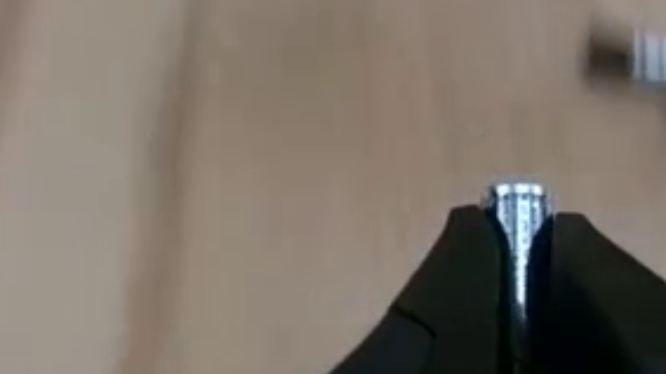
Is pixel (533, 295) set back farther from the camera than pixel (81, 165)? nope
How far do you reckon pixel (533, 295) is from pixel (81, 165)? 13.2 centimeters
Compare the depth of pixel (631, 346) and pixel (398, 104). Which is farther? pixel (398, 104)
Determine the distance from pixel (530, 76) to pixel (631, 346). 13.0 centimeters
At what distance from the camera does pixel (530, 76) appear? 18.7 centimeters
